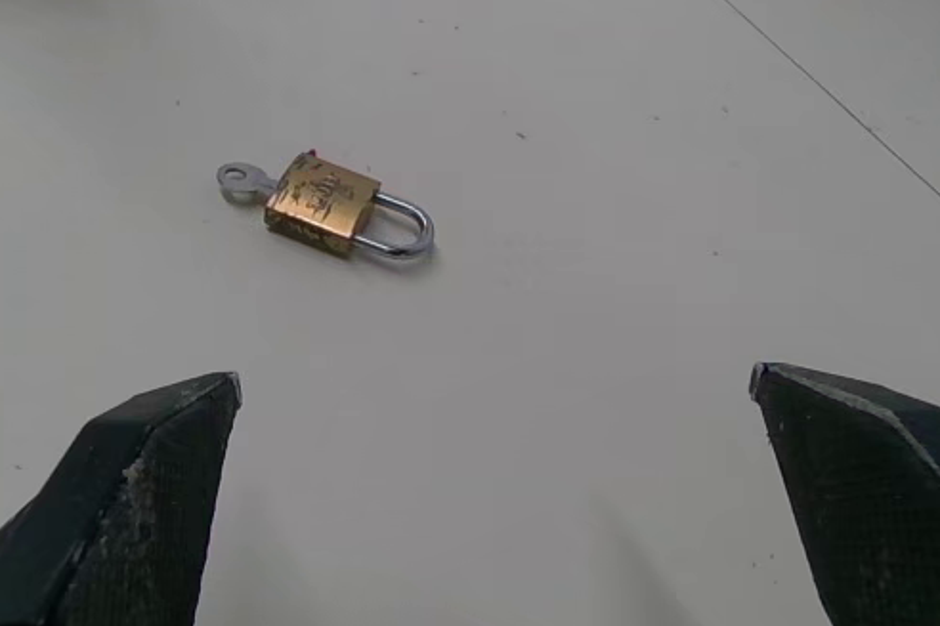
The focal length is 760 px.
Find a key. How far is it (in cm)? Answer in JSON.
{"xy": [243, 178], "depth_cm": 19.7}
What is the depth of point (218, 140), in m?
0.204
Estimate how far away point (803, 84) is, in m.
0.314
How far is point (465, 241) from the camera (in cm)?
20.5
